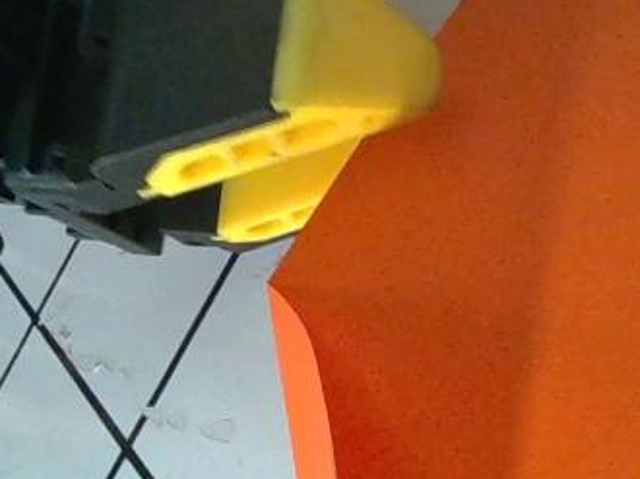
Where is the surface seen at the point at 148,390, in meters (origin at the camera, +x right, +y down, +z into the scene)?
(-0.058, 0.052, 0.258)

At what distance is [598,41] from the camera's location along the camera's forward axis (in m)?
0.162

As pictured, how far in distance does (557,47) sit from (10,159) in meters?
0.115

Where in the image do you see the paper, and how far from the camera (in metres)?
(613,229), 0.145 metres

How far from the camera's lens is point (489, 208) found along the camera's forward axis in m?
0.153

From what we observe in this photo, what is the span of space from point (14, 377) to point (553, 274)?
25.5 centimetres

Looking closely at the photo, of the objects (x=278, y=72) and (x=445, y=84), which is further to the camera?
(x=445, y=84)

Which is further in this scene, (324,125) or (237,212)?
(237,212)

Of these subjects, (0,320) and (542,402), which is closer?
(542,402)

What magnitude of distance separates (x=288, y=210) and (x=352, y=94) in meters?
0.053

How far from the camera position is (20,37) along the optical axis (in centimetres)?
14.9

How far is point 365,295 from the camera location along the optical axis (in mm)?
152

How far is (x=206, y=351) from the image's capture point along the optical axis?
9.65 inches

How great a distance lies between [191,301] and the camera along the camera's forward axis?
26.0 centimetres

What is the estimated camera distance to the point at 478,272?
14.9 cm

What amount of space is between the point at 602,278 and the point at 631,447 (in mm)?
31

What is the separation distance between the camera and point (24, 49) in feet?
0.491

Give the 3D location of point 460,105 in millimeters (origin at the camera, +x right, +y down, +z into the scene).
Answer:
(30, -29, 166)
